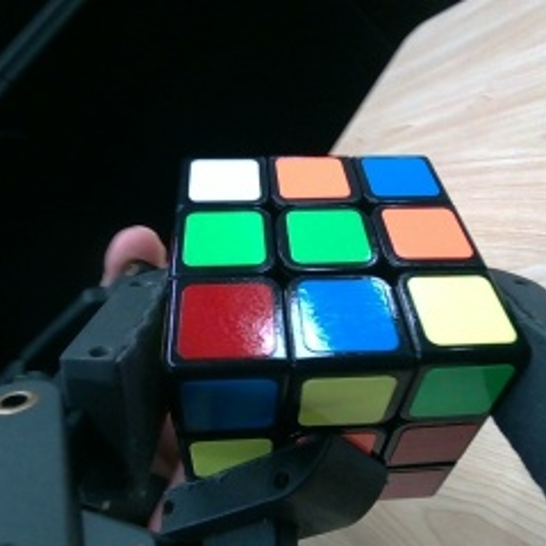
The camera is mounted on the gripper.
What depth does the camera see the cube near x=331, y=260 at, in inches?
The depth is 3.3in.

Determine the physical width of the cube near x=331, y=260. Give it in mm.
Around 54mm across.

